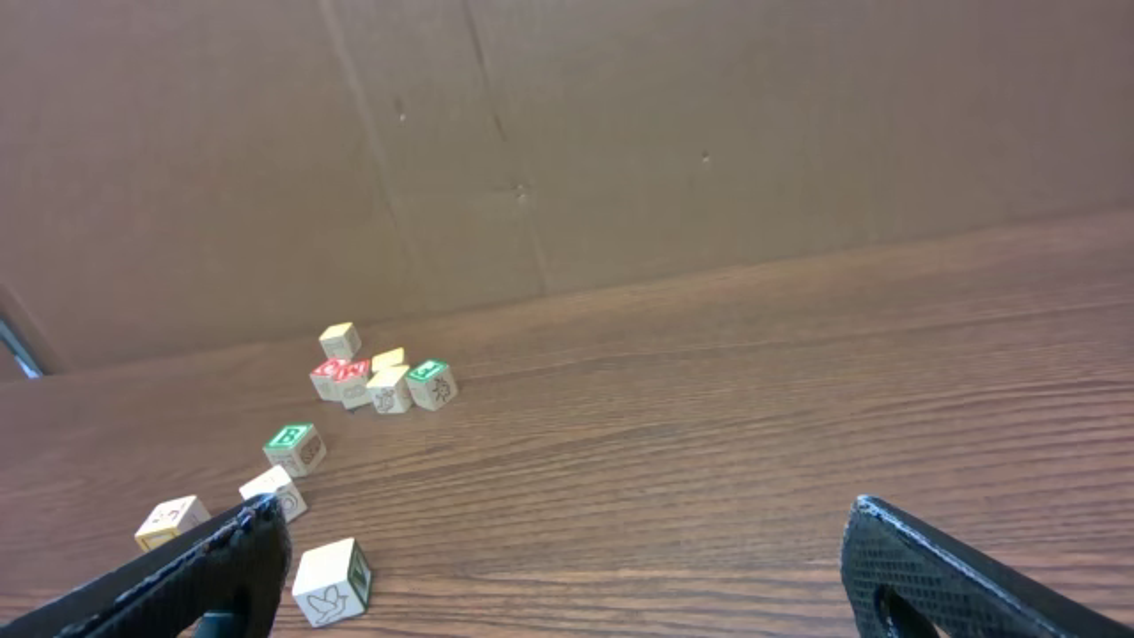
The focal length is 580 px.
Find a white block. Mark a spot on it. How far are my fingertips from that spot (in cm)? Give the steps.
Where the fingertips would meet: at (560, 527), depth ≈ 9.5 cm
White block: at (332, 576), depth ≈ 30.8 cm
Forward = object depth − fingertip depth = 30.8 − 9.5 = 21.3 cm
Right of the fingertips ≈ -12.4 cm
Down from the fingertips ≈ 10.6 cm
Total distance = √(forward² + right² + down²) = √(21.3² + (-12.4)² + 10.6²) = 26.8 cm
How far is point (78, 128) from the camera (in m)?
0.66
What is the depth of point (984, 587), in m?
0.06
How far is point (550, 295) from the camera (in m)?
0.65
